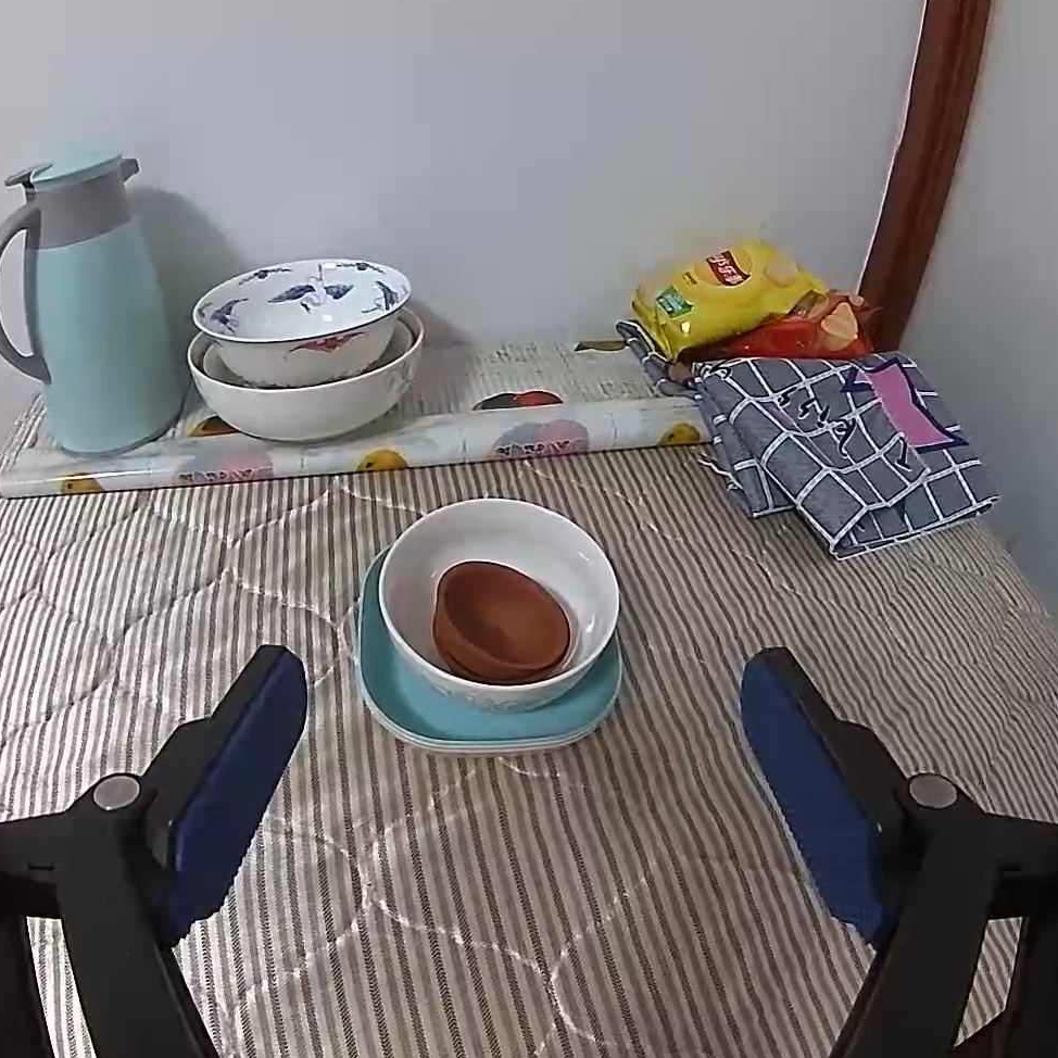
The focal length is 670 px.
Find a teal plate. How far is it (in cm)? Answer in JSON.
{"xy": [492, 719], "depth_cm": 34.0}
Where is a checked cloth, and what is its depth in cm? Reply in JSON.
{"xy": [845, 453], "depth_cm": 52.2}
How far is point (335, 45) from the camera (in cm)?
46.1
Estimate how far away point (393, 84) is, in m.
0.497
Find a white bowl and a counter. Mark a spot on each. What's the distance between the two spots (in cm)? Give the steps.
White bowl: at (430, 557), depth ~ 35.9 cm
Counter: at (123, 627), depth ~ 36.9 cm
Offset in the image plane ~ 21.4 cm
Depth offset = 36.9 - 35.9 = 1.0 cm
Distance = sqrt(offset in the image plane**2 + depth offset**2) = sqrt(21.4**2 + 1.0**2) = 21.4 cm
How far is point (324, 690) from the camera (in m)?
0.359
